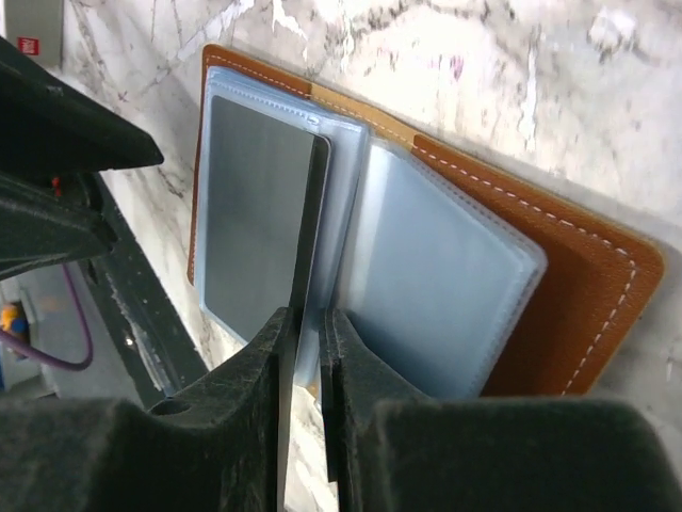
Prompt: For this image, determine the depth of the point at (243,209). (Unit: inches) Digits only.
Response: 6.2

Prompt: I'm wondering how far the point at (243,209) is from the point at (427,128). (Unit: inches) Digits only.
Response: 2.8

Prompt: How far apart are the point at (569,178) and the point at (421,219) in real space, point to point? (Unit: inches) Digits only.
Response: 1.3

Prompt: Tell me which of the point at (268,98) and the point at (569,178) is more distant from the lens.
Response: point at (268,98)

Prompt: depth of the point at (421,219)
(Unit: inches) Digits only.
Response: 4.4

Prompt: Determine whether the point at (427,128) or the point at (167,254) is closer to the camera.
Response: point at (427,128)

